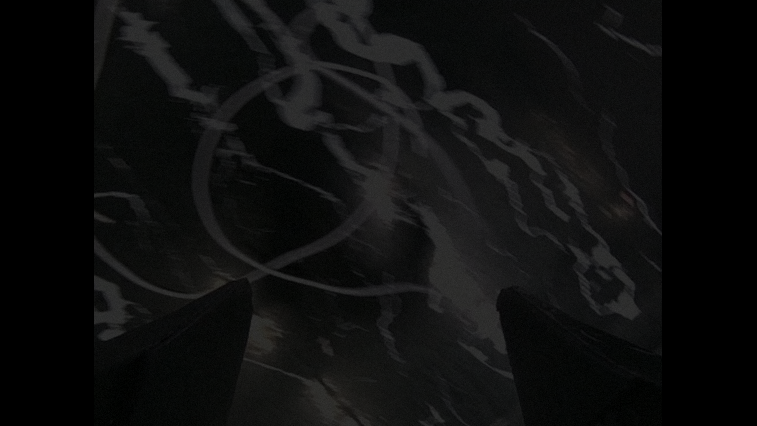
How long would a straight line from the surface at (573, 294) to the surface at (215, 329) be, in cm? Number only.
17.1
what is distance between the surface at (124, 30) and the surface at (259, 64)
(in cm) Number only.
5.5
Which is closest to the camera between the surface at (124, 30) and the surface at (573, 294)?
surface at (124, 30)
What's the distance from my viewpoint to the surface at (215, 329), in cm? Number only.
11.6
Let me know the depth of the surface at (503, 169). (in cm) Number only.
20.8
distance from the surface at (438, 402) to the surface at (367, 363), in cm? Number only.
4.1
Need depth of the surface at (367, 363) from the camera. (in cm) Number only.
20.9
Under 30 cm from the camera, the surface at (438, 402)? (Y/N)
Y
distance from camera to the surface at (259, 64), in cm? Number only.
19.4
